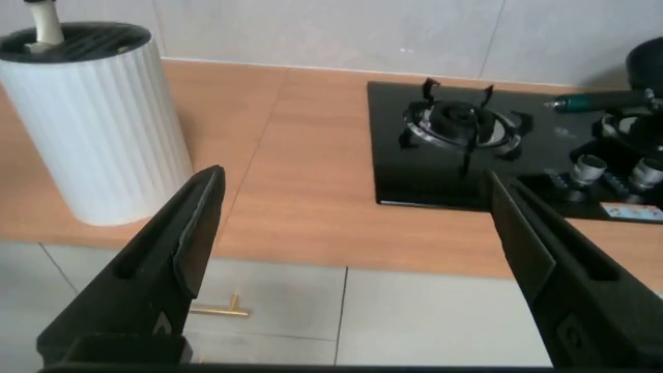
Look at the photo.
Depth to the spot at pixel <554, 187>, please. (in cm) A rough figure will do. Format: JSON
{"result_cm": 52}

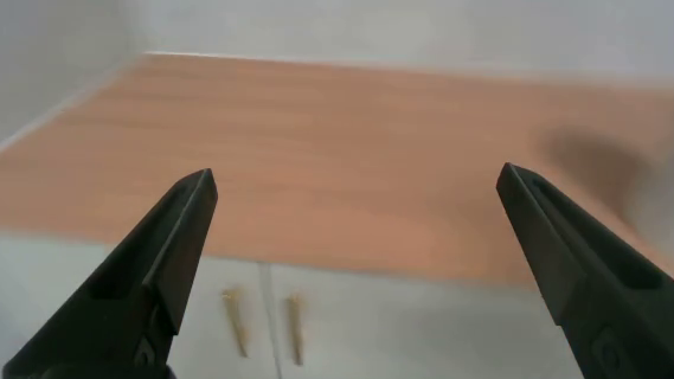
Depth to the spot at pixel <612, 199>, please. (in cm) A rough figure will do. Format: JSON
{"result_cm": 49}

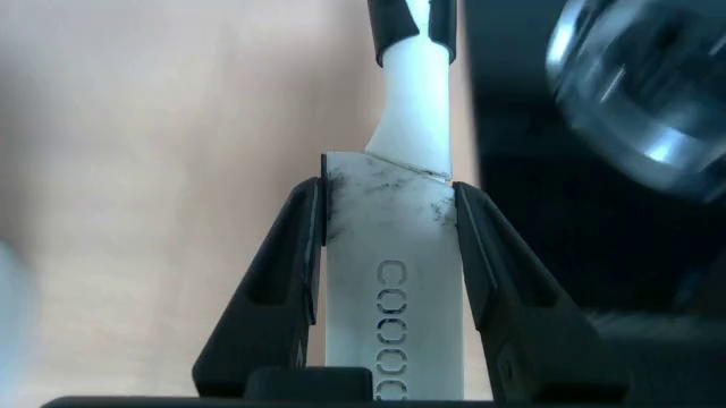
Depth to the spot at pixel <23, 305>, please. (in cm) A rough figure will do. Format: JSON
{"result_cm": 23}

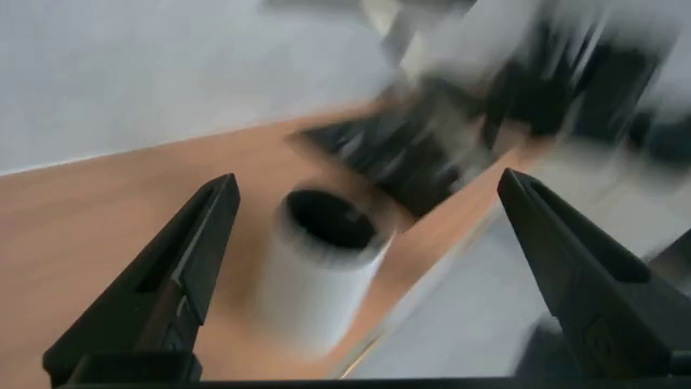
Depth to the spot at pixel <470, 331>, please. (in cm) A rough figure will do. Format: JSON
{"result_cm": 171}

